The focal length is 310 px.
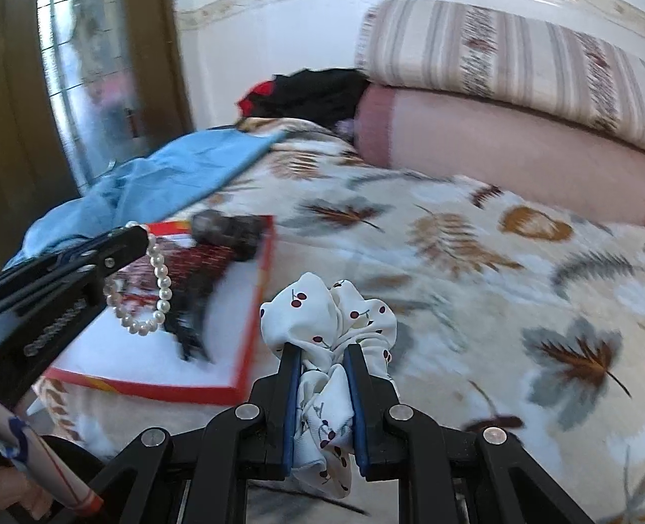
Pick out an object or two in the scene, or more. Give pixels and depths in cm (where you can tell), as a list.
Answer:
- cherry scrunchie (327, 323): 11.8 cm
- red tray (254, 328)

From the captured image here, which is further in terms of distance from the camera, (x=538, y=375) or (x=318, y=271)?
(x=318, y=271)

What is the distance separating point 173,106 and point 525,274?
136.9 cm

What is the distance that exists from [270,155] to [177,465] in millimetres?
689

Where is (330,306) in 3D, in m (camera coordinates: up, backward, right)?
(-0.018, -0.124, 0.003)

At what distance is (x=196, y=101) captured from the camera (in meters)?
1.171

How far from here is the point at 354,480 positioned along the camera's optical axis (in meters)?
0.170

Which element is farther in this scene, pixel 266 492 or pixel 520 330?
pixel 520 330

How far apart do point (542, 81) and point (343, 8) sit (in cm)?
66.2

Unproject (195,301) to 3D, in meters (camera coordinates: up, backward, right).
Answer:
(-0.038, -0.286, -0.126)

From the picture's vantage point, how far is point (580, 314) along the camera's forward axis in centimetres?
26.6

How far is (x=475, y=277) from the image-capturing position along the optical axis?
32.9 centimetres

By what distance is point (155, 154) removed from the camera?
76.5 cm

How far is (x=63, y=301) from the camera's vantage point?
3.11 inches

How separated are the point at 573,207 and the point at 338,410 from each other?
66.4 cm

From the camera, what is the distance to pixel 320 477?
85mm

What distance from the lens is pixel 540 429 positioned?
0.178 meters
